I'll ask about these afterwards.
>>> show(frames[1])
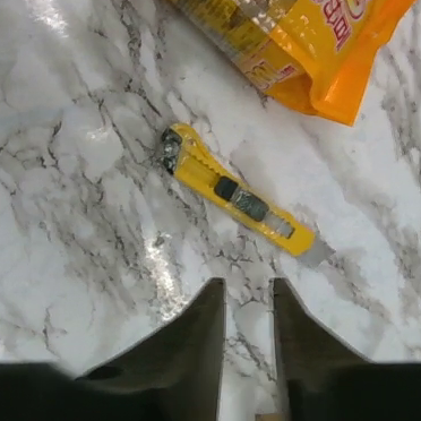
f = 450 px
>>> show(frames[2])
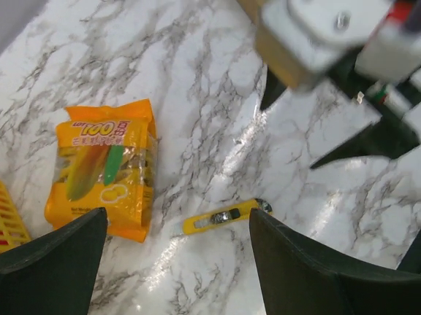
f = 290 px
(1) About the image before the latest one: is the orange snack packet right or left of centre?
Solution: right
